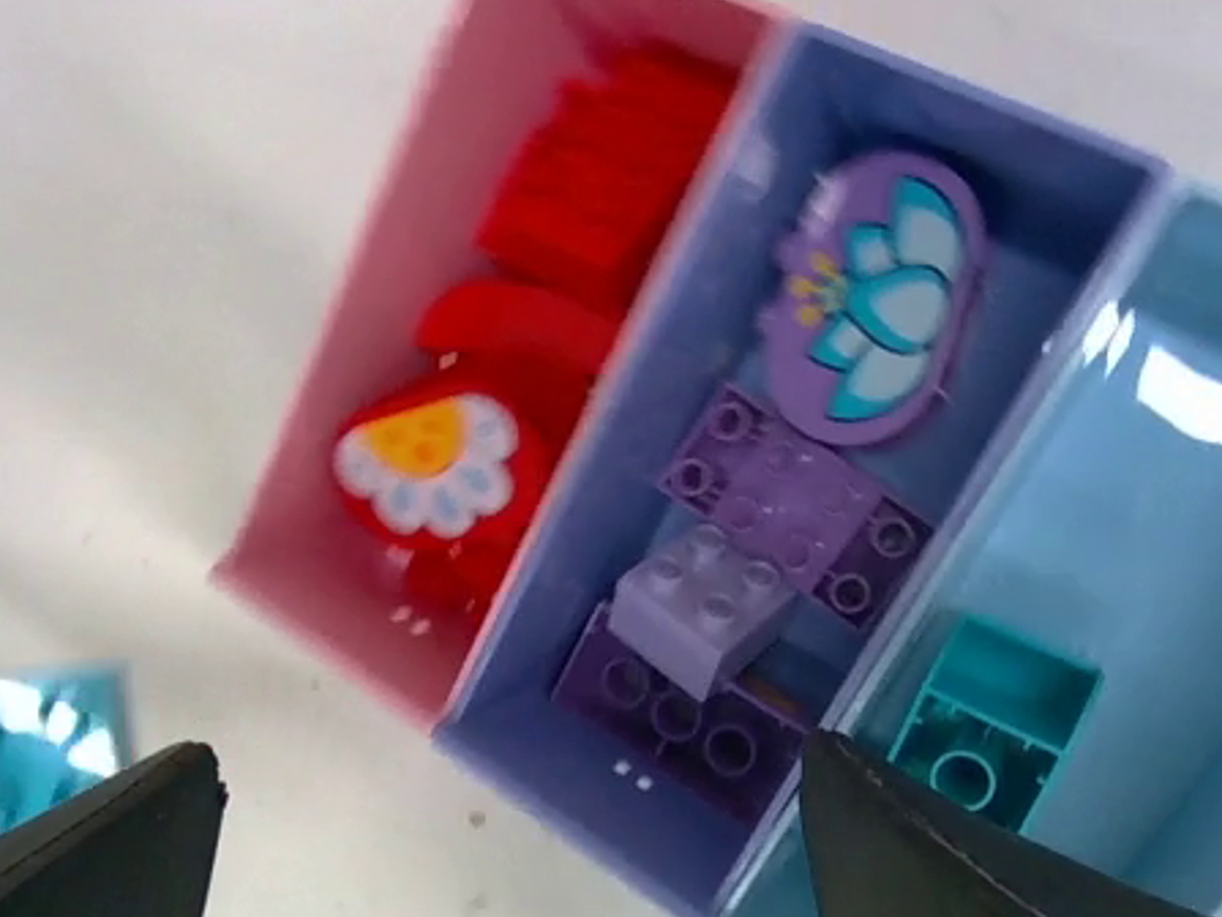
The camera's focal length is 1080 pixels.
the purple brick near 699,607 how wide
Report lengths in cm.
3.5cm.
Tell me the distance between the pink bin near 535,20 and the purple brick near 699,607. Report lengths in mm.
144mm.
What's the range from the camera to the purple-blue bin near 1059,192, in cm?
21.3cm.
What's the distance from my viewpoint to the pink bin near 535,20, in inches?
9.9in.
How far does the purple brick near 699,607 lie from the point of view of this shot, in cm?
25.2cm.
